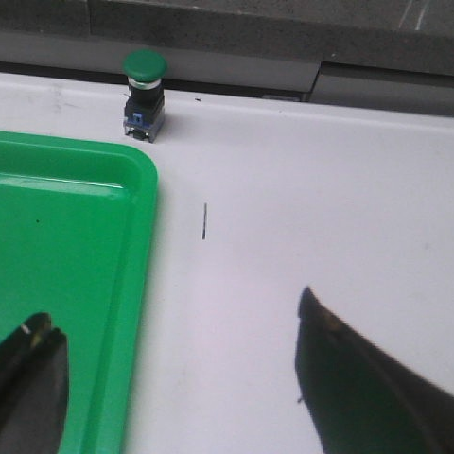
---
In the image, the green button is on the left.
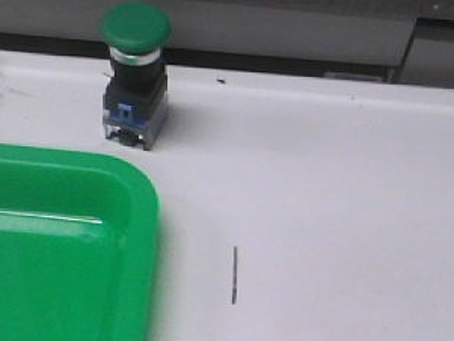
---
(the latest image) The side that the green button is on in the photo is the left.
